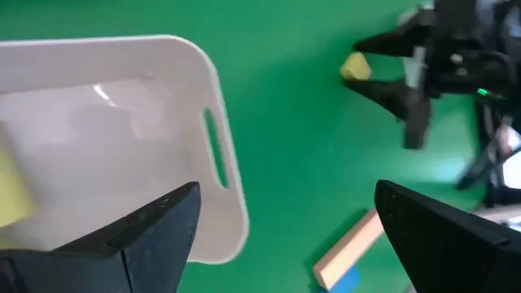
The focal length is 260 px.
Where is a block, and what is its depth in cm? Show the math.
Position in the image: (353, 244)
Opposite edges: (340, 240), (359, 258)
Size in pixels = √((359 - 340)² + (258 - 240)²) = 26 px
Physical size ≈ 3.4 cm
Depth = focal length · physical size / size in pixels = 260 · 3.4 / 26 = 34.0 cm
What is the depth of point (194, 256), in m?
0.18
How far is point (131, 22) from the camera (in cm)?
20.6
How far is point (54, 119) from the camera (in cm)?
18.1
